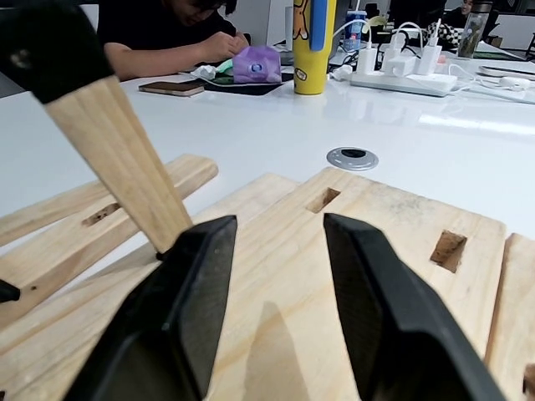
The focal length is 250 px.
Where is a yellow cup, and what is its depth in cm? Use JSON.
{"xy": [313, 14], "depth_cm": 44.2}
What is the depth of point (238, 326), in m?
0.112
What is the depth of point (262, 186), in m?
0.207
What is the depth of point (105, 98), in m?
0.094
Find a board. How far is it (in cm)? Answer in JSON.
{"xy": [45, 347], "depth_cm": 10.5}
